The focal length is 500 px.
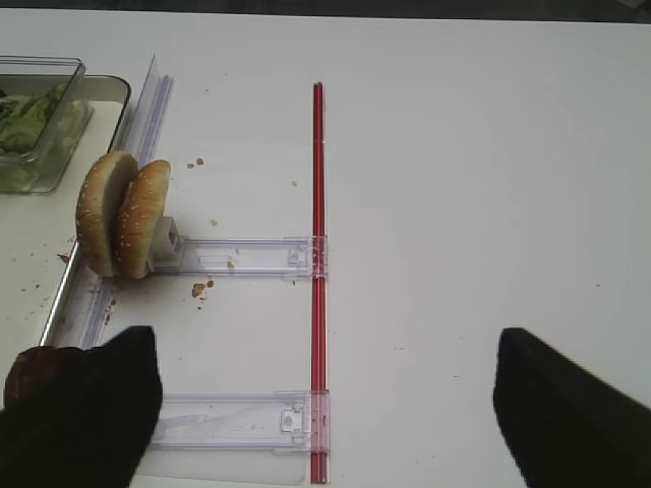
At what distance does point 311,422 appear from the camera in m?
0.32

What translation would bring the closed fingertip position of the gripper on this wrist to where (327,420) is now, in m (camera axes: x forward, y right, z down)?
(0.205, -0.001, 0.092)

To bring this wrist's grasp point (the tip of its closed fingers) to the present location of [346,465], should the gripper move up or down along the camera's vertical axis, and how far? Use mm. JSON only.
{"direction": "down", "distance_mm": 113}

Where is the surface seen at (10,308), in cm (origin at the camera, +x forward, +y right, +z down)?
(36.0, -22.8, 5.7)

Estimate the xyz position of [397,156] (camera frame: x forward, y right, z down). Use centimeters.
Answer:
(47.6, 6.6, -7.0)

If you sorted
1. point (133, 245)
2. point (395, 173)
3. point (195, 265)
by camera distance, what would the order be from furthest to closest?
point (395, 173) → point (195, 265) → point (133, 245)

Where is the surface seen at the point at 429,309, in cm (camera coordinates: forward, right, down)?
(37.8, 7.7, 6.2)

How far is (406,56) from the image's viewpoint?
57.6cm

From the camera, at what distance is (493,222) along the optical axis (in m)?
0.43

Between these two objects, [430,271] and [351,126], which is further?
[351,126]

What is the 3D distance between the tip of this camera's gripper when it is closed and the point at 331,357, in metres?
0.24

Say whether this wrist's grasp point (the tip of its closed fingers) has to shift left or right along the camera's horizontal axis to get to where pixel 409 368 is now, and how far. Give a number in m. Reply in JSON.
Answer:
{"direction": "right", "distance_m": 0.057}

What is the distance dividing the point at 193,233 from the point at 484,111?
32.3cm

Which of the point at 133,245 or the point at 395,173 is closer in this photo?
the point at 133,245

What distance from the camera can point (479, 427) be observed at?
32.9 centimetres

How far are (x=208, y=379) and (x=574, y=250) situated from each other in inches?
12.22

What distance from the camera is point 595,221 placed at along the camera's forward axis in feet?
1.44

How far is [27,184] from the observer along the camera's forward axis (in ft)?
1.37

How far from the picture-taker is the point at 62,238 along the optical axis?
398 millimetres

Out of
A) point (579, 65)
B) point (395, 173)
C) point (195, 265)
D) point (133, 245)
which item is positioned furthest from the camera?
point (579, 65)

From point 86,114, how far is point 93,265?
0.719ft

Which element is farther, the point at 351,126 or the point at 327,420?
the point at 351,126

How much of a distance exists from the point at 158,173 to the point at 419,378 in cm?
22.8

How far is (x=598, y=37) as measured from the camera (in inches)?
24.43

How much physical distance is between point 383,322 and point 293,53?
1.134 ft

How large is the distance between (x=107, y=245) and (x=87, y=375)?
0.25 metres

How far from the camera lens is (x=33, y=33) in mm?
564
